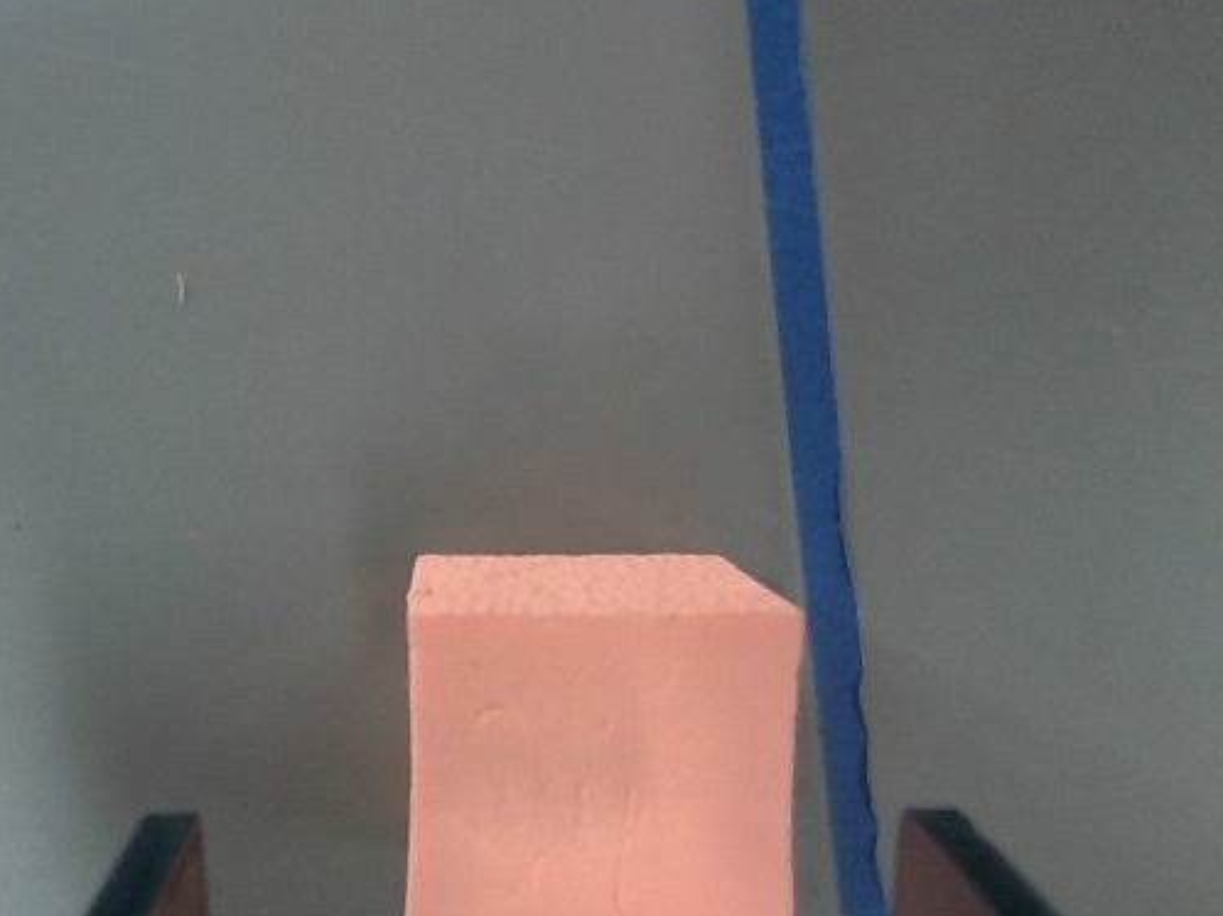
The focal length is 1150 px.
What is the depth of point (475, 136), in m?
0.21
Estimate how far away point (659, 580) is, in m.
0.20
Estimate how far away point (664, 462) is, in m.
0.22
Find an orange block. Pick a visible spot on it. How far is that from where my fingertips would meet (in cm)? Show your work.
Where the fingertips would meet: pixel (547, 842), depth ≈ 15.9 cm
Orange block: pixel (600, 868), depth ≈ 17.3 cm
Ahead = object depth − fingertip depth = 17.3 − 15.9 = 1.4 cm
Right of the fingertips ≈ 0.9 cm
Down from the fingertips ≈ 0.7 cm
Distance = √(ahead² + right² + down²) = √(1.4² + 0.9² + 0.7²) = 1.8 cm
